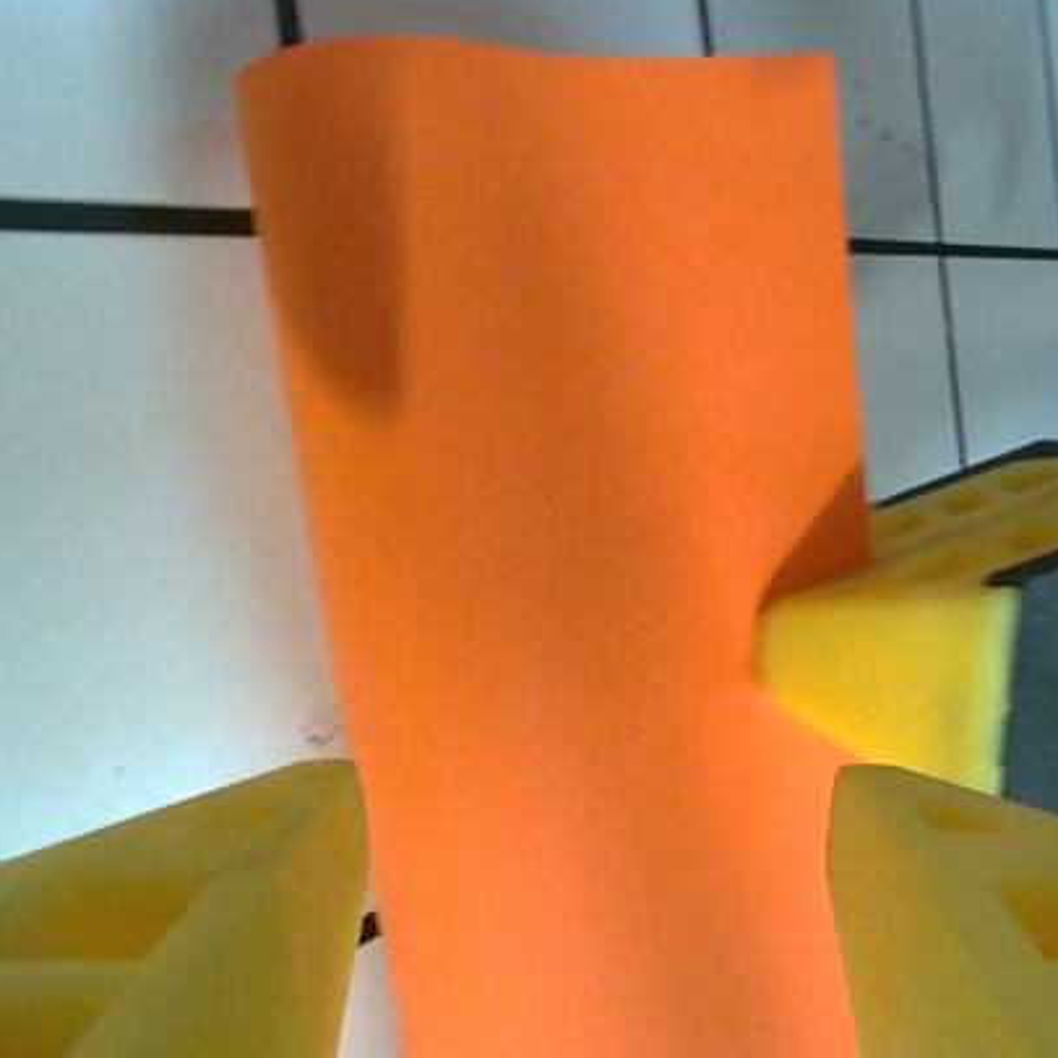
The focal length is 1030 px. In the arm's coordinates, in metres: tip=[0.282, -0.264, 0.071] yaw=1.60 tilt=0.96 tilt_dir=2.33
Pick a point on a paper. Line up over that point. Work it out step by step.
Paper: pixel (558, 459)
Where the gripper would land: (252, 735)
Offset right in the picture: about 0.027 m
Offset up in the picture: about 0.036 m
Picture right, in the arm's axes = (cos(yaw), sin(yaw)) = (cos(1.60), sin(1.60)) = (-0.029, 1.000)
Picture up, in the arm's axes = (-sin(yaw), cos(yaw)) = (-1.000, -0.029)
Move = offset right * picture right + offset up * picture up = 0.027 * (-0.029, 1.000) + 0.036 * (-1.000, -0.029) = (-0.037, 0.026) m
New position = tip + move = (0.282, -0.264) + (-0.037, 0.026) = (0.245, -0.238) m
Length of the move = sqrt((-0.037)^2 + 0.026^2) = 0.045 m
Lined up already (within 0.02 m)? 0.045 >= 0.02, so no
